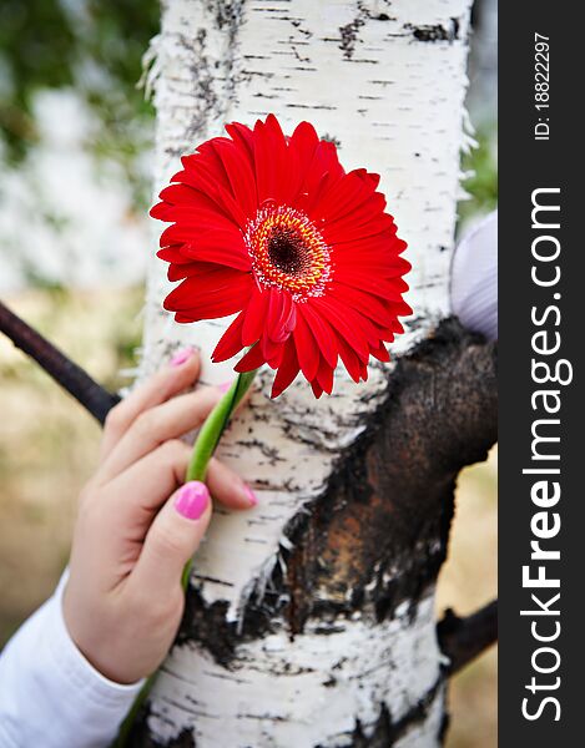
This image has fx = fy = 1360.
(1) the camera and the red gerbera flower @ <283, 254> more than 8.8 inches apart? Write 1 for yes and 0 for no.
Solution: 1
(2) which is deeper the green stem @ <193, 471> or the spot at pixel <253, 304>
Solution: The green stem @ <193, 471>
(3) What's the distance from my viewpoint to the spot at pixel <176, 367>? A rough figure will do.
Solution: 25 inches
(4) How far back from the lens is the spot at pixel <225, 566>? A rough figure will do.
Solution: 26 inches
